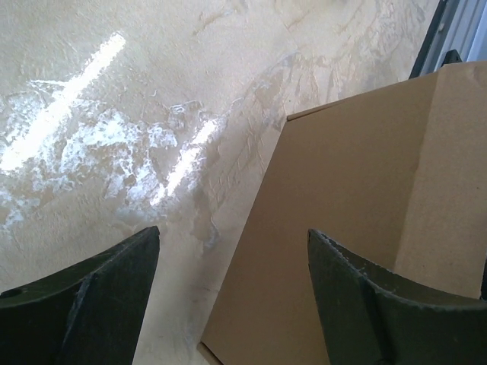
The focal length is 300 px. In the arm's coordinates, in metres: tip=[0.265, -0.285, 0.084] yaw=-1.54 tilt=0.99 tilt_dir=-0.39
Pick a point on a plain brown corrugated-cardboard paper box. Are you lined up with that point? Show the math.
Plain brown corrugated-cardboard paper box: at (379, 169)
Going straight down, the gripper lands at: (180, 221)
Error right in the image ≈ 0.075 m
Error up in the image ≈ 0.035 m
Image right, in the arm's axes = (cos(yaw), sin(yaw)) = (cos(-1.54), sin(-1.54)) = (0.031, -1.000)
Image up, in the arm's axes = (-sin(yaw), cos(yaw)) = (1.000, 0.031)
Move = error right · image right + error up · image up = 0.075 · (0.031, -1.000) + 0.035 · (1.000, 0.031) = (0.037, -0.074) m
Target = tip + move = (0.265, -0.285) + (0.037, -0.074) = (0.302, -0.359) m
Length of the move = √(0.037² + (-0.074)²) = 0.083 m
Lined up (within 0.02 m)? 0.083 ≥ 0.02, so no
